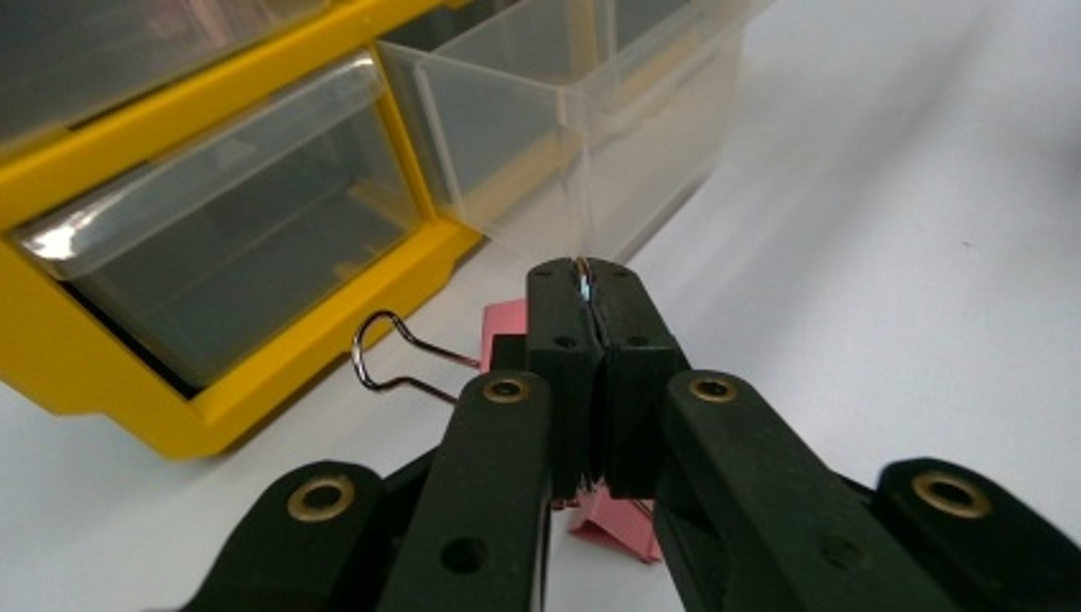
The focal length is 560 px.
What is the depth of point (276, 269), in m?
0.20
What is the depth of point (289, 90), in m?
0.18
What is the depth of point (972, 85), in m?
0.31
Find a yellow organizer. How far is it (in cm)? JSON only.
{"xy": [100, 355], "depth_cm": 16.3}
